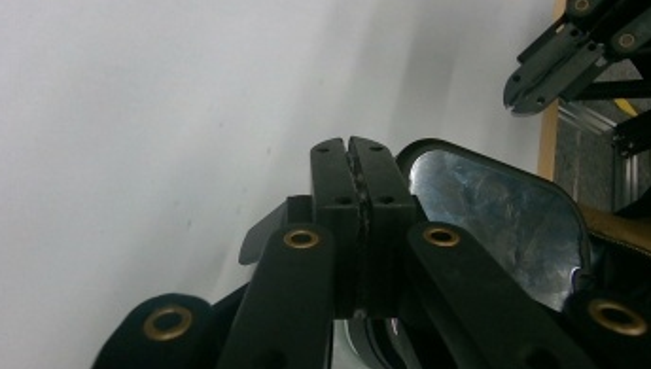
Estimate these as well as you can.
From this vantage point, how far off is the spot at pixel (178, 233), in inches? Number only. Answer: 7.1
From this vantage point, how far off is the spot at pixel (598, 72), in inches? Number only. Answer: 6.8
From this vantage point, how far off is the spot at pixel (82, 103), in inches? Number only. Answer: 7.3
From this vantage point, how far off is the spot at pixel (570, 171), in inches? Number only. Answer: 49.0
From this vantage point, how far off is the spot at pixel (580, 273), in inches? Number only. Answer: 4.7
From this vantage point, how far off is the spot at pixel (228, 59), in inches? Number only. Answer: 8.6
